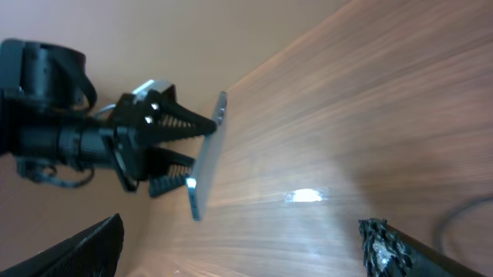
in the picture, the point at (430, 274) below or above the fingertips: below
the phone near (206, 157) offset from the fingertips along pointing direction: 143 mm
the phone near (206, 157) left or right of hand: left
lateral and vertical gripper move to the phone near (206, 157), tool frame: left: 37 mm, down: 48 mm
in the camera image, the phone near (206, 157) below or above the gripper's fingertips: above
